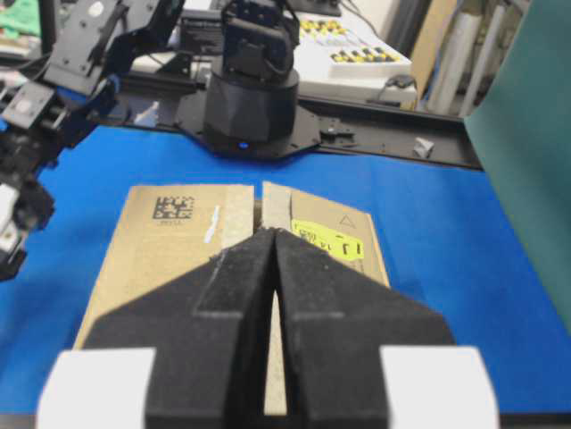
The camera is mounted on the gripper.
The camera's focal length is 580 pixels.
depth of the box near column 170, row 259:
41.1 centimeters
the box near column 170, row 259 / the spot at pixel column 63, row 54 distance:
17.8 centimeters
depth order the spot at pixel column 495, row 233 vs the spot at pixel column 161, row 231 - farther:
The spot at pixel column 495, row 233
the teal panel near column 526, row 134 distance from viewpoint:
78.4 centimeters
